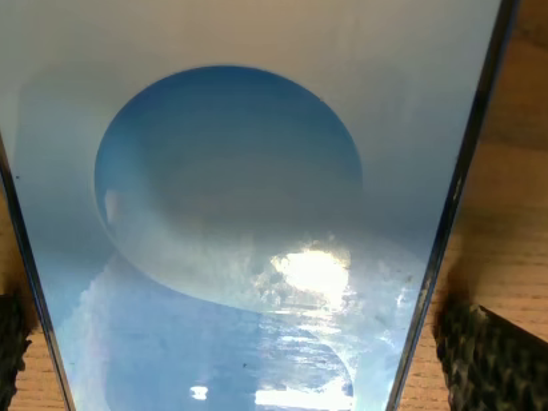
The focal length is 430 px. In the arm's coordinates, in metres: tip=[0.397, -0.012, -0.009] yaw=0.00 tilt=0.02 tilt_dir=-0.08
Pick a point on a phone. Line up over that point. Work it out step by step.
Phone: pixel (232, 78)
Where the gripper would land: (233, 324)
Offset right in the picture ~ -0.001 m
Offset up in the picture ~ 0.055 m
Picture right, in the arm's axes = (cos(yaw), sin(yaw)) = (cos(0.00), sin(0.00)) = (1.000, 0.000)
Picture up, in the arm's axes = (-sin(yaw), cos(yaw)) = (0.000, 1.000)
Move = offset right * picture right + offset up * picture up = -0.001 * (1.000, 0.000) + 0.055 * (0.000, 1.000) = (-0.001, 0.055) m
Goal = tip + move = (0.397, -0.012) + (-0.001, 0.055) = (0.396, 0.043) m
Length of the move = sqrt((-0.001)**2 + 0.055**2) = 0.055 m
Lined up already (within 0.02 m)? 0.055 >= 0.02, so no
